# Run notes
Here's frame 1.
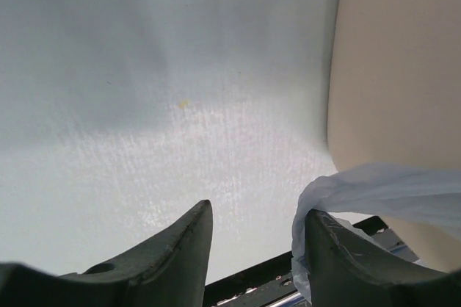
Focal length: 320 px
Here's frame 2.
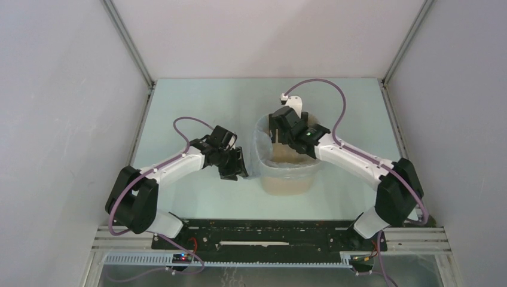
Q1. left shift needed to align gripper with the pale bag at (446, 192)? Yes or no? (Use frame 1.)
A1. No

